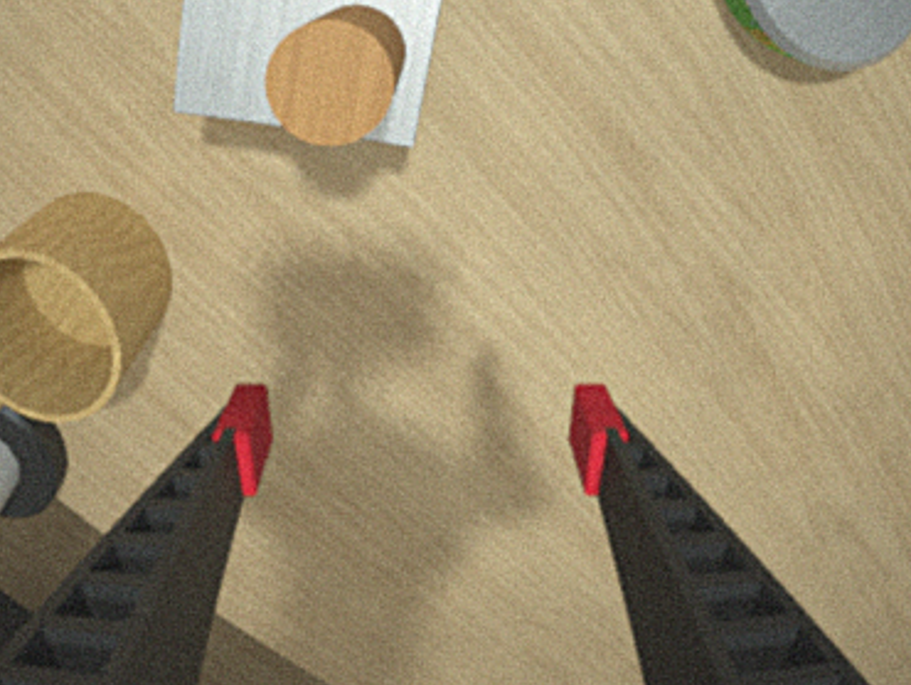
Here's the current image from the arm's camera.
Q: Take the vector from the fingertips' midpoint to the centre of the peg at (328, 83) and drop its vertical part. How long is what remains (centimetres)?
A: approximately 5.6 cm
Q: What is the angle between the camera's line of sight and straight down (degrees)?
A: approximately 30 deg
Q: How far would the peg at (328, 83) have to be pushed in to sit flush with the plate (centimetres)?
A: approximately 5.4 cm
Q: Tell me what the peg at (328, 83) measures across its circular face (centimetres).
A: approximately 3.0 cm
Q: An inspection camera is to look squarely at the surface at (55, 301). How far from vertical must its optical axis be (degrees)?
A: approximately 1 deg
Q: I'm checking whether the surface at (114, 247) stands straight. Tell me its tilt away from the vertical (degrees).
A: approximately 0 deg
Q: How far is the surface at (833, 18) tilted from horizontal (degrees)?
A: approximately 0 deg
